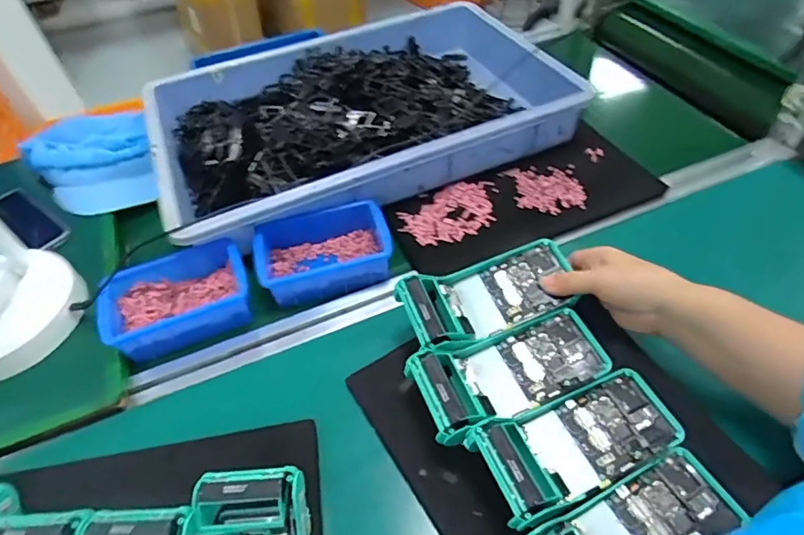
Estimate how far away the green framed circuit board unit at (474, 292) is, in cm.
48.1
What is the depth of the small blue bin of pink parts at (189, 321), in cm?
56.0
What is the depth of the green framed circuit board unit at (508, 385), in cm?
44.7
